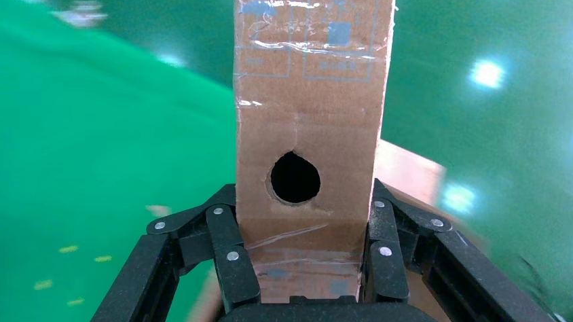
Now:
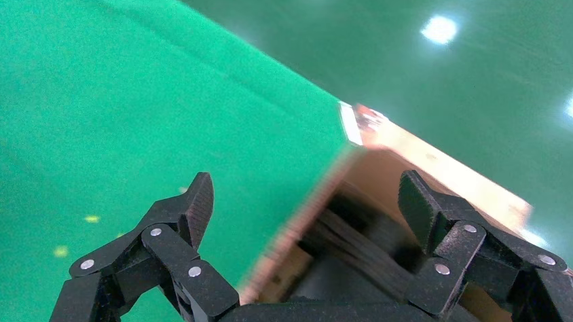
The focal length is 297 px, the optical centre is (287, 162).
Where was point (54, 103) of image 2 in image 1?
out of view
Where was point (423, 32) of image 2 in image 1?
out of view
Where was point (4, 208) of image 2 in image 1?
out of view
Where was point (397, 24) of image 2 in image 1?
out of view
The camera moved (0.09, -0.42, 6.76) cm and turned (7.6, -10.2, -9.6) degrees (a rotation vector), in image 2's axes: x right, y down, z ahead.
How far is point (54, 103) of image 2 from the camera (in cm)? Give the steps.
Same point in image 1: out of view, so can't triangulate
Depth by eye ≈ 52.4 cm
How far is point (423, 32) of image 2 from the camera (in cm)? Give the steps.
Same point in image 1: out of view, so can't triangulate
Depth by eye ≈ 52.9 cm
